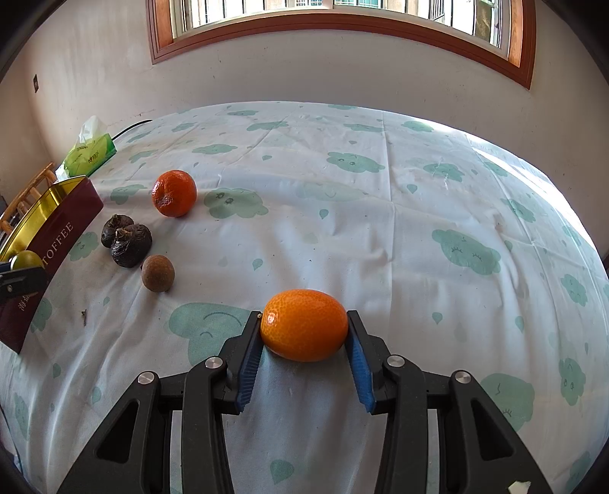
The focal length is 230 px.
Input: Given the spot at pixel (259, 252) and the spot at pixel (269, 367), return the one farther from the camera.
Output: spot at pixel (259, 252)
Input: How far away does the spot at pixel (362, 173) sit from the point where this was shot? Give it in metres. Digits only.
Output: 0.228
Input: Could you estimate how far the spot at pixel (348, 445) is from the camera? Give it in metres. Digits only.
Output: 0.084
Input: What's the length of the vector from the spot at pixel (262, 271) to the spot at pixel (362, 173)? Give it in metres. Digits only.
Output: 0.152
Input: Tell me the distance from the viewpoint to the spot at pixel (262, 271). Give it in metres. Digits only.
Output: 0.151
